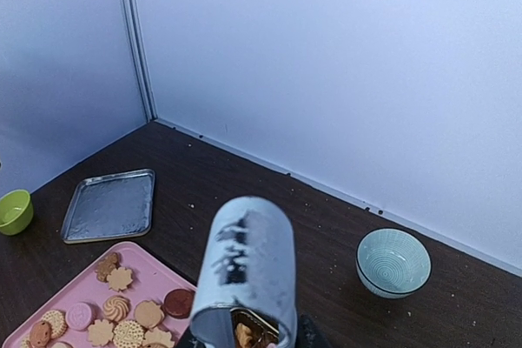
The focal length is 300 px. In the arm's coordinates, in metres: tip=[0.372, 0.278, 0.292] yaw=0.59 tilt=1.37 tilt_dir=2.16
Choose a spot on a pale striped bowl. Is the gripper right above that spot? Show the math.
Pale striped bowl: pixel (393, 262)
Spot straight below the gripper: (253, 327)
Error right in the image ≈ 0.205 m
Error up in the image ≈ 0.193 m
Image right, in the arm's axes = (cos(yaw), sin(yaw)) = (cos(0.59), sin(0.59)) = (0.831, 0.556)
Image up, in the arm's axes = (-sin(yaw), cos(yaw)) = (-0.556, 0.831)
Move = error right * image right + error up * image up = 0.205 * (0.831, 0.556) + 0.193 * (-0.556, 0.831) = (0.063, 0.274) m
New position = tip + move = (0.372, 0.278) + (0.063, 0.274) = (0.435, 0.552) m
Length of the move = sqrt(0.063^2 + 0.274^2) = 0.281 m
Lined up (within 0.02 m)? 0.281 >= 0.02, so no
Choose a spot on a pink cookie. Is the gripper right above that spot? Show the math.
Pink cookie: pixel (81, 312)
Spot straight below the gripper: (253, 327)
Error right in the image ≈ -0.250 m
Error up in the image ≈ 0.118 m
Image right, in the arm's axes = (cos(yaw), sin(yaw)) = (cos(0.59), sin(0.59)) = (0.831, 0.556)
Image up, in the arm's axes = (-sin(yaw), cos(yaw)) = (-0.556, 0.831)
Move = error right * image right + error up * image up = -0.250 * (0.831, 0.556) + 0.118 * (-0.556, 0.831) = (-0.273, -0.041) m
New position = tip + move = (0.372, 0.278) + (-0.273, -0.041) = (0.099, 0.237) m
Length of the move = sqrt((-0.273)^2 + (-0.041)^2) = 0.276 m
Lined up (within 0.02 m)? 0.276 >= 0.02, so no
